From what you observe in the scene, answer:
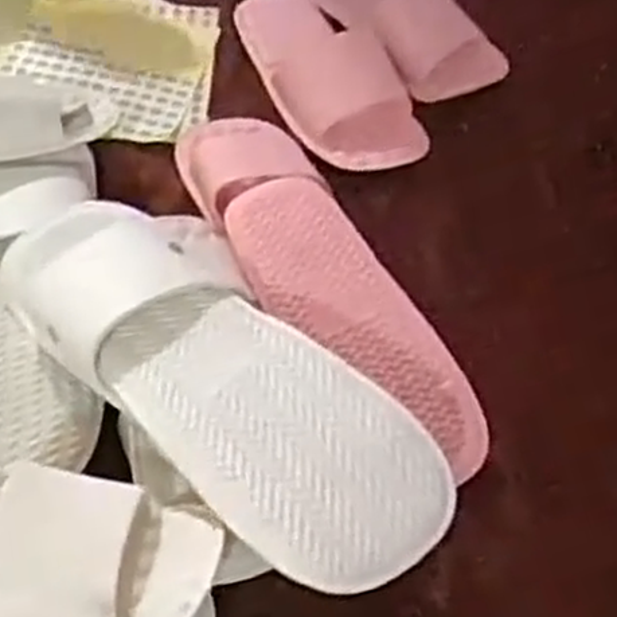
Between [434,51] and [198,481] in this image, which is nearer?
[198,481]

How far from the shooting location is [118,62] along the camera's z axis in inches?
34.78

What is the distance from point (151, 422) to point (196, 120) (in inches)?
13.59

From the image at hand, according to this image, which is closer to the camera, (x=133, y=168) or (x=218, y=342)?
(x=218, y=342)

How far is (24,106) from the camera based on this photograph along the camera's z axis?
73.7 cm

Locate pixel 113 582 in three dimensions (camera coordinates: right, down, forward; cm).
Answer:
(-9.7, 13.6, 52.7)

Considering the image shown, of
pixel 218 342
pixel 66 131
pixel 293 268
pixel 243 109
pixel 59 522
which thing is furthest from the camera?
pixel 243 109

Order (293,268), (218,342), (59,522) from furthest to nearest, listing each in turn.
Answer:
(293,268), (218,342), (59,522)

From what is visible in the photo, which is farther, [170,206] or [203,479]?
[170,206]

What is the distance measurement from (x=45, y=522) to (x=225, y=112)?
434 mm

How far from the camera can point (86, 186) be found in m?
0.770

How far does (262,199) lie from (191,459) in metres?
0.217

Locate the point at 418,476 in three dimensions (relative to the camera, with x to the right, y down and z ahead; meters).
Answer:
(0.058, 0.089, 0.570)

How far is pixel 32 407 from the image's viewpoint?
0.639 meters

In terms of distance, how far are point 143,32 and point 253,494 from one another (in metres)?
0.493

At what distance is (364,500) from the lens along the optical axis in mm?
567

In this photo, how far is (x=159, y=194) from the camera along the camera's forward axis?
82.4cm

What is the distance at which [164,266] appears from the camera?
64.1 centimetres

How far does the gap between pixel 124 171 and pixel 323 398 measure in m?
0.332

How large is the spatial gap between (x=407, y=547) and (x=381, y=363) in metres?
0.156

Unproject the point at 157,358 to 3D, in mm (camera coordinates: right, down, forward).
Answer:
(-86, 28, 596)

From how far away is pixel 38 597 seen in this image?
0.524 metres

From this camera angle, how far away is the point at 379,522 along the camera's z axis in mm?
563
